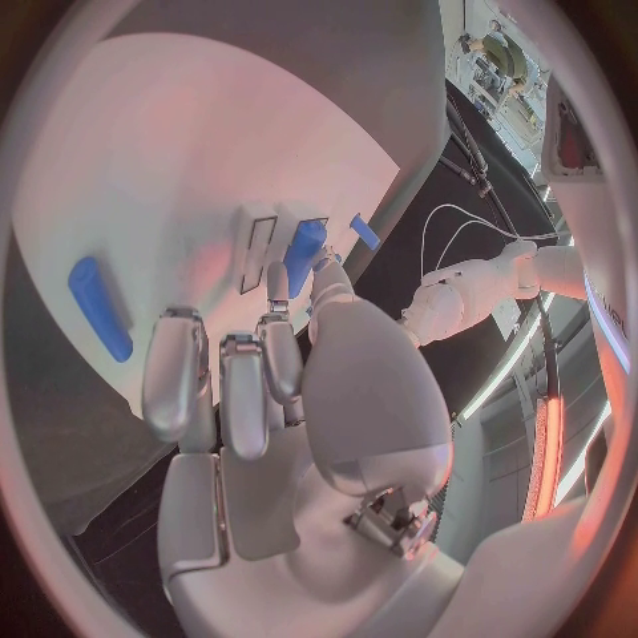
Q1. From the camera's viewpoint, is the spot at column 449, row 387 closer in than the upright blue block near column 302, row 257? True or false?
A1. False

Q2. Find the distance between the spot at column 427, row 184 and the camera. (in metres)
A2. Approximately 0.530 metres.

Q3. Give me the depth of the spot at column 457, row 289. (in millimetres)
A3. Approximately 284 millimetres.

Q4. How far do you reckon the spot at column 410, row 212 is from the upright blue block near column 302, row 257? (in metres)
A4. Around 0.679 metres, point to point.

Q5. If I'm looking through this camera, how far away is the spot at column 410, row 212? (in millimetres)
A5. It's about 602 millimetres away.

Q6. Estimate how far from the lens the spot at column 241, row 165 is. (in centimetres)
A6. It's about 7.5 centimetres away.

